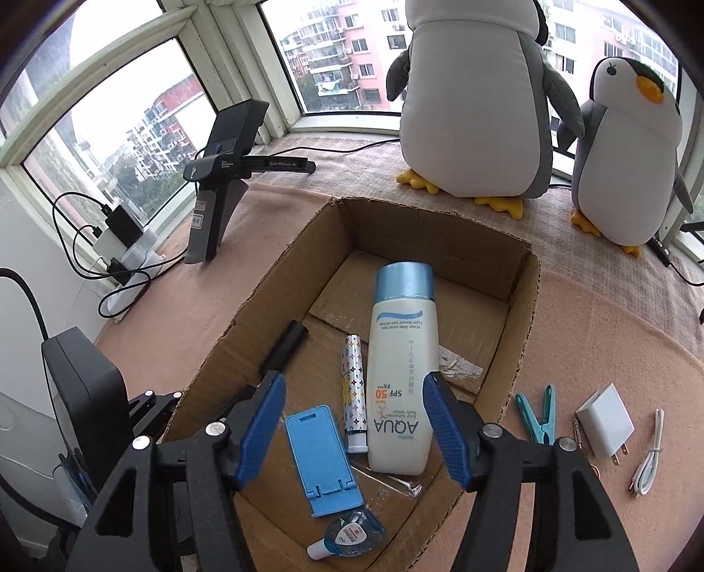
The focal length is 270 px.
Question: To find the teal clothespin at column 548, row 415 in the image after spotting the patterned tube at column 354, row 392, should I look right or left?
Answer: Right.

Question: To stack the teal clothespin at column 548, row 415 on top of the patterned tube at column 354, row 392, which way across the picture must the teal clothespin at column 548, row 415 be moved, left or right?
Answer: Left.

Question: In the OpenGL convention, where the camera looks down the negative z axis, which object has the more negative z value, the patterned tube at column 354, row 392 or the tape dispenser at column 352, row 535?
Answer: The patterned tube.

Question: A curtain is raised over the photo from its bottom edge. Which of the patterned tube at column 354, row 392 or the tape dispenser at column 352, row 535 gets covered first?
Answer: The tape dispenser.

Question: Suppose the white AQUA bottle at column 403, row 383 gets towed away from the black cylinder at column 286, row 350. Which side of the white AQUA bottle at column 403, row 383 is at the back, left or right?
Answer: Left.

